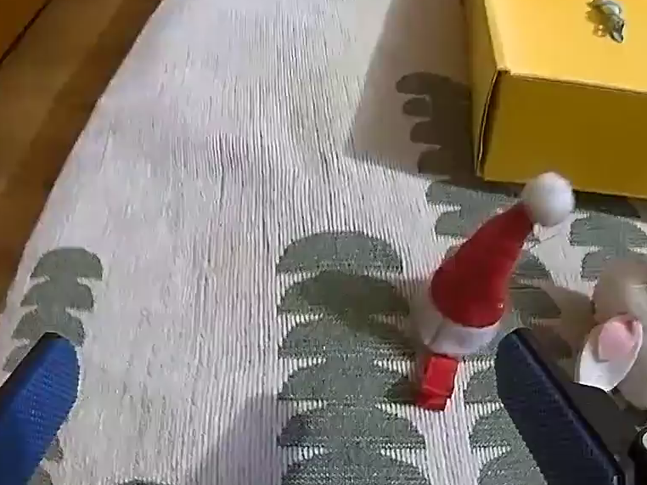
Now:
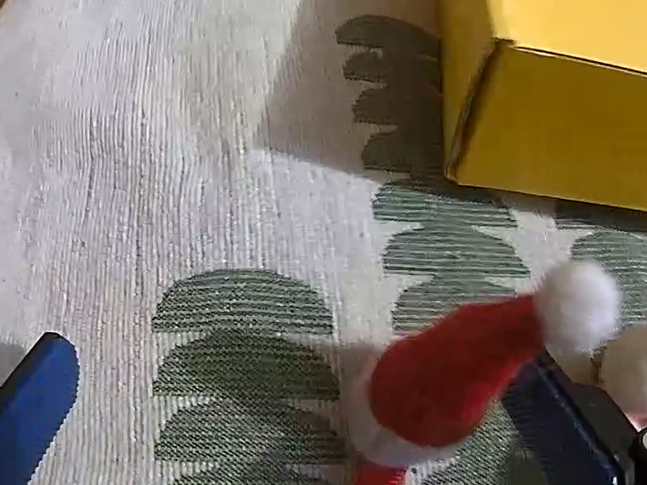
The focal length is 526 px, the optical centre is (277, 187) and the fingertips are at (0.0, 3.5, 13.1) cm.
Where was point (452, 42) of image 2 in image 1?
[476, 86]
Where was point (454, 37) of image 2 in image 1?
[477, 81]
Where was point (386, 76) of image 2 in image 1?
[432, 113]
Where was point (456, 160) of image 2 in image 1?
[481, 159]
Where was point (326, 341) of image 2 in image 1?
[398, 277]
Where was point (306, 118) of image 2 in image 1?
[378, 139]
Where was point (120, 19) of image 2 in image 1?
[235, 73]
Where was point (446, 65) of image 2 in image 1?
[474, 103]
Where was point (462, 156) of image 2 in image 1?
[485, 156]
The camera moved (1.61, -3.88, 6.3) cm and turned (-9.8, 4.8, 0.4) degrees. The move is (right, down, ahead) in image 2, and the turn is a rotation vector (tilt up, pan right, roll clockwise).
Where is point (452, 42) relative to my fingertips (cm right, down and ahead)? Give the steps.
Match in image 1: (476, 86)
Lens distortion: large, but it has little effect on this depth
Corrected for the turn = (476, 86) rotated by (9.8, -4.8, -0.4) degrees = (434, -8)
Parallax in y = -8 − 42 = -50 px
Pixels from centre = -8 − 187 = -195 px
Depth = (focal length × move down − pixels from centre × move ahead) / parallax = (526 × (-3.88) − (-195) × 6.3) / (-50) = (-2040.88 − (-1228.5)) / (-50) = -812.38 / (-50) = 16.2 cm
Right of the camera ≈ 5.8 cm
Down from the camera ≈ -4.8 cm
Offset = (right, down, depth) − fingertips = (5.8, -4.8, 16.2) − (0.0, 3.5, 13.1) = (5.8, -8.3, 3.1) cm
Between the fingers? no
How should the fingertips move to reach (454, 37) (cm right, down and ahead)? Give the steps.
Match in image 1: (477, 81)
Lens distortion: large, but it has little effect on this depth
Corrected for the turn = (477, 81) rotated by (9.8, -4.8, -0.4) degrees = (436, -14)
Parallax in y = -14 − 37 = -51 px
Pixels from centre = -14 − 187 = -201 px
Depth = (focal length × move down − pixels from centre × move ahead) / parallax = (526 × (-3.88) − (-201) × 6.3) / (-51) = (-2040.88 − (-1266.3)) / (-51) = -774.58 / (-51) = 15.2 cm
Right of the camera ≈ 5.5 cm
Down from the camera ≈ -4.6 cm
Offset = (right, down, depth) − fingertips = (5.5, -4.6, 15.2) − (0.0, 3.5, 13.1) = (5.5, -8.1, 2.1) cm
Between the fingers? no
